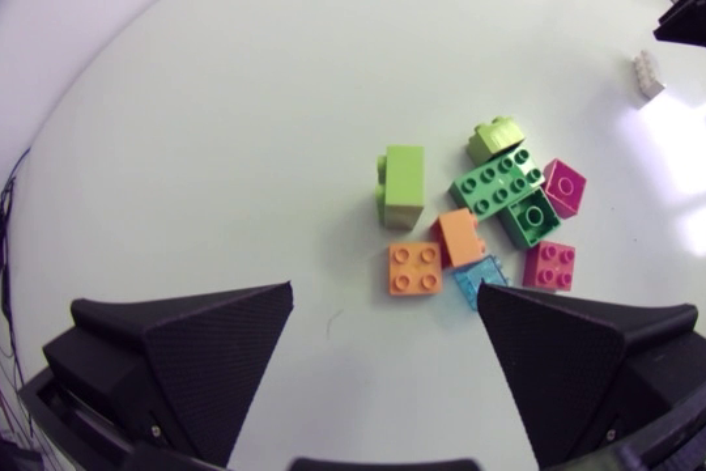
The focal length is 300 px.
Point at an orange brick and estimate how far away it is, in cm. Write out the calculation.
Position in the image: (415, 257)
Edge pixels: (415, 242), (415, 295)
Span in pixels = 295 − 242 = 53 px
True span ≈ 3.1 cm
Distance = focal length × true span ÷ span in pixels = 300 × 3.1 ÷ 53 = 17.5 cm
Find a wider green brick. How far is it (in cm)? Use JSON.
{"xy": [507, 177], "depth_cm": 18.8}
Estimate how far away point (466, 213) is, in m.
0.169
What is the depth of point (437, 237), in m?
0.183
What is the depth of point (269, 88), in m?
0.228
